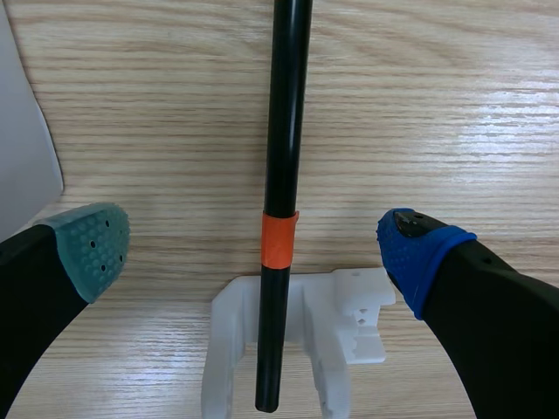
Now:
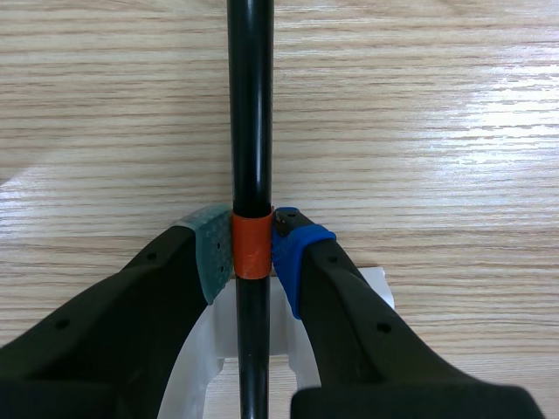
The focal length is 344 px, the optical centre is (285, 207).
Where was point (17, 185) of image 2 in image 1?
[81, 191]
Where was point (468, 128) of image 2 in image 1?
[459, 154]
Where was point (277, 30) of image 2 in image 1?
[309, 71]
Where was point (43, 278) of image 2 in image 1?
hidden
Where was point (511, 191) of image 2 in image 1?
[493, 206]
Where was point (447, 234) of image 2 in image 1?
hidden
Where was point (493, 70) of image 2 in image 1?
[480, 109]
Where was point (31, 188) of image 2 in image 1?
[92, 194]
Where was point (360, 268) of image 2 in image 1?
[365, 268]
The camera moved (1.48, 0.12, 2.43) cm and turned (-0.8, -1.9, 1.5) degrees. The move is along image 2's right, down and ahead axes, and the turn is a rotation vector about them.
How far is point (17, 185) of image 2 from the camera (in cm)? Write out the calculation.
Match in image 1: (81, 191)
Lens distortion: small
Without the rotation = (81, 191) rotated by (0.8, 1.9, -1.5) degrees = (96, 192)
Parallax in x = 96 - 17 = 79 px
Pixels from centre = 96 - 285 = -189 px
Depth = (focal length * move right - pixels from centre * move ahead) / parallax = (344 * 1.48 - (-189) * 2.43) / 79 = (509.12 - (-459.27)) / 79 = 968.39 / 79 = 12.3 cm
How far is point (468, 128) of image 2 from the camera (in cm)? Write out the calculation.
Match in image 1: (459, 154)
Lens distortion: small
Without the rotation = (459, 154) rotated by (0.8, 1.9, -1.5) degrees = (472, 143)
Parallax in y = 143 - 128 = 15 px
Pixels from centre = 143 - 207 = -64 px
Depth = (focal length * move down - pixels from centre * move ahead) / parallax = (344 * 0.12 - (-64) * 2.43) / 15 = (41.28 - (-155.52)) / 15 = 196.8 / 15 = 13.1 cm
